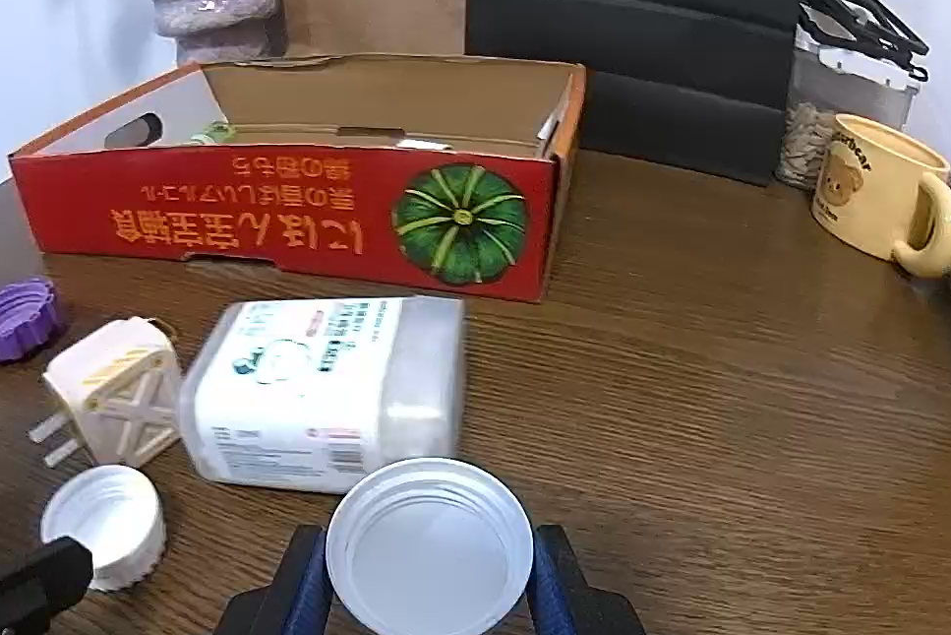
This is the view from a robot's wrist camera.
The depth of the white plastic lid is 4.4 in.
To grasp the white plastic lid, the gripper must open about 1.5 in.
